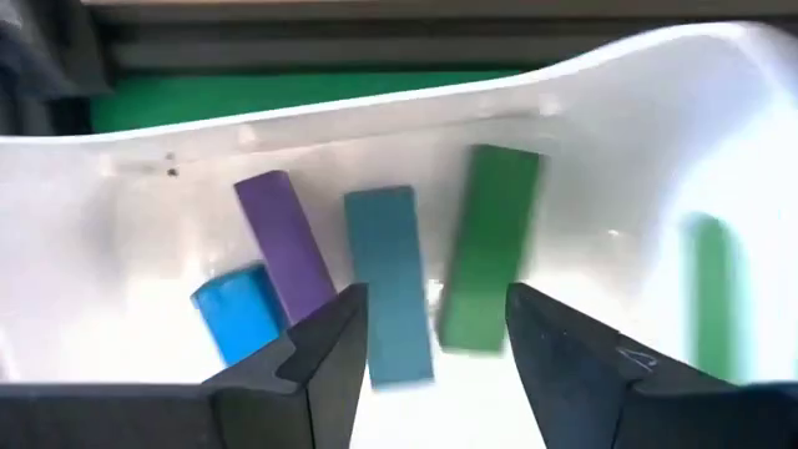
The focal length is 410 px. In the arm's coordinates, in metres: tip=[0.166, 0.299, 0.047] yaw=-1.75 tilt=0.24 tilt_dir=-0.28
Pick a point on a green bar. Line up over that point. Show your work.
Green bar: pixel (486, 245)
Where the gripper would land: (428, 270)
Offset right in the picture ≈ 0.022 m
Offset up in the picture ≈ 0.008 m
Picture right, in the arm's axes = (cos(yaw), sin(yaw)) = (cos(-1.75), sin(-1.75)) = (-0.178, -0.984)
Picture up, in the arm's axes = (-sin(yaw), cos(yaw)) = (0.984, -0.178)
Move = offset right × picture right + offset up × picture up = 0.022 × (-0.178, -0.984) + 0.008 × (0.984, -0.178) = (0.004, -0.023) m
Target = tip + move = (0.166, 0.299) + (0.004, -0.023) = (0.170, 0.276) m
Distance to move = √(0.004² + (-0.023)²) = 0.023 m
Lined up to begin with (within 0.02 m)? 0.023 ≥ 0.02, so no
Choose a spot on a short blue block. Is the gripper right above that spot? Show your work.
Short blue block: pixel (238, 313)
Where the gripper would land: (428, 270)
Offset right in the picture ≈ -0.067 m
Offset up in the picture ≈ -0.015 m
Picture right, in the arm's axes = (cos(yaw), sin(yaw)) = (cos(-1.75), sin(-1.75)) = (-0.178, -0.984)
Picture up, in the arm's axes = (-sin(yaw), cos(yaw)) = (0.984, -0.178)
Move = offset right × picture right + offset up × picture up = -0.067 × (-0.178, -0.984) + (-0.015) × (0.984, -0.178) = (-0.003, 0.069) m
Target = tip + move = (0.166, 0.299) + (-0.003, 0.069) = (0.163, 0.368) m
Distance to move = √((-0.003)² + 0.069²) = 0.069 m
Lined up (within 0.02 m)? 0.069 ≥ 0.02, so no
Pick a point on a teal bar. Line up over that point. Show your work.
Teal bar: pixel (389, 297)
Where the gripper would land: (428, 270)
Offset right in the picture ≈ -0.013 m
Offset up in the picture ≈ -0.011 m
Picture right, in the arm's axes = (cos(yaw), sin(yaw)) = (cos(-1.75), sin(-1.75)) = (-0.178, -0.984)
Picture up, in the arm's axes = (-sin(yaw), cos(yaw)) = (0.984, -0.178)
Move = offset right × picture right + offset up × picture up = -0.013 × (-0.178, -0.984) + (-0.011) × (0.984, -0.178) = (-0.009, 0.015) m
Target = tip + move = (0.166, 0.299) + (-0.009, 0.015) = (0.157, 0.314) m
Distance to move = √((-0.009)² + 0.015²) = 0.017 m
Lined up to begin with (within 0.02 m)? 0.017 < 0.02, so yes
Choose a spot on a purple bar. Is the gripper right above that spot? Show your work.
Purple bar: pixel (284, 245)
Where the gripper would land: (428, 270)
Offset right in the picture ≈ -0.048 m
Offset up in the picture ≈ 0.011 m
Picture right, in the arm's axes = (cos(yaw), sin(yaw)) = (cos(-1.75), sin(-1.75)) = (-0.178, -0.984)
Picture up, in the arm's axes = (-sin(yaw), cos(yaw)) = (0.984, -0.178)
Move = offset right × picture right + offset up × picture up = -0.048 × (-0.178, -0.984) + 0.011 × (0.984, -0.178) = (0.019, 0.045) m
Target = tip + move = (0.166, 0.299) + (0.019, 0.045) = (0.185, 0.344) m
Distance to move = √(0.019² + 0.045²) = 0.049 m
Lined up (within 0.02 m)? 0.049 ≥ 0.02, so no
